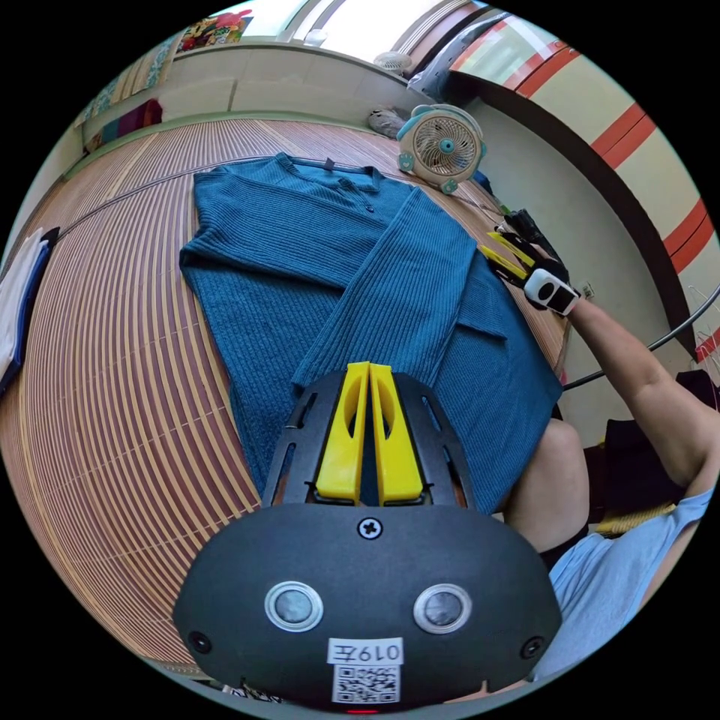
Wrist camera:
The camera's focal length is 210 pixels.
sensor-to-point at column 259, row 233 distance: 8.5 inches
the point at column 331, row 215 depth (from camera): 11.1 inches
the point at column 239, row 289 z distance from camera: 7.0 inches
